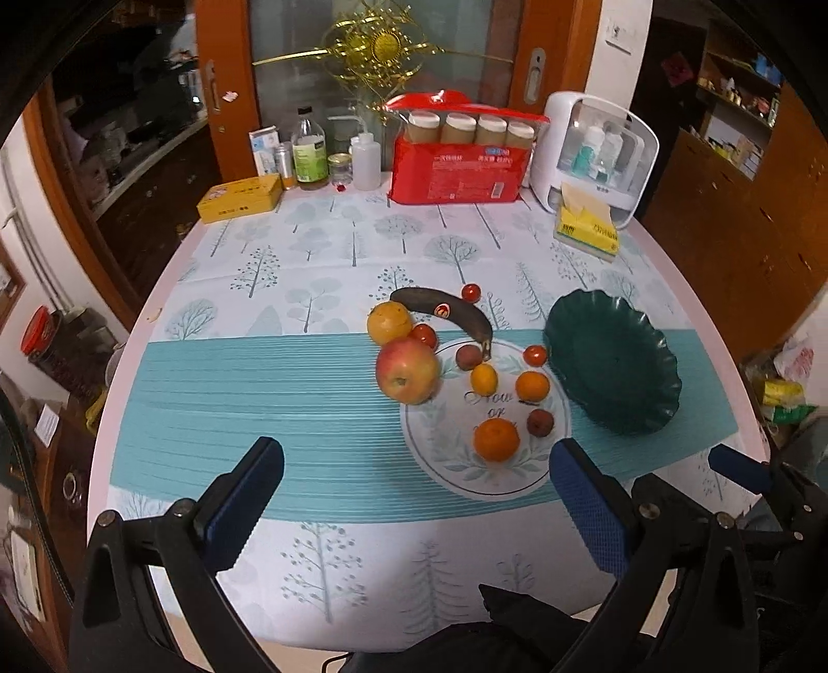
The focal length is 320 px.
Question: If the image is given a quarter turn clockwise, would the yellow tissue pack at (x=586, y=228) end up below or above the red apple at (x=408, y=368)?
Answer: Below

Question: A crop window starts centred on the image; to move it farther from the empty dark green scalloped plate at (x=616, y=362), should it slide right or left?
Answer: Left

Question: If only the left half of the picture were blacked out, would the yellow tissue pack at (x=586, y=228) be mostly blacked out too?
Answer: No

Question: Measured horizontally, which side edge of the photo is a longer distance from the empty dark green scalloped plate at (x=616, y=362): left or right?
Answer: Left

